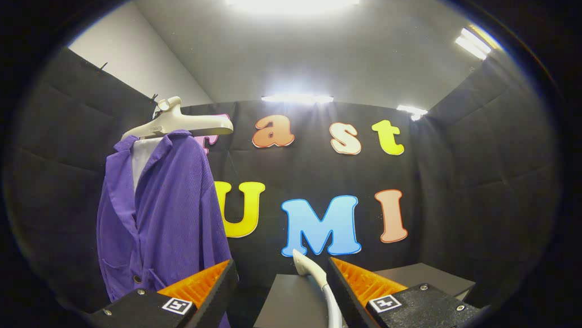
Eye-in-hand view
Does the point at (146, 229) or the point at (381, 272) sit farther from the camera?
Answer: point at (381, 272)
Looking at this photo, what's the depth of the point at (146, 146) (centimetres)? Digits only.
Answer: 36.6
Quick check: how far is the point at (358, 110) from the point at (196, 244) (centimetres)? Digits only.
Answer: 114.6
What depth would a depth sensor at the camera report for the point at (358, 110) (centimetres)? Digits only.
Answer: 107.9
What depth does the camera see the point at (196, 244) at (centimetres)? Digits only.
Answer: 28.1
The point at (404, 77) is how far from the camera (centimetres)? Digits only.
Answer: 204.9
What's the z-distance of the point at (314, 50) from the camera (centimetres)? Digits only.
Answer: 188.8
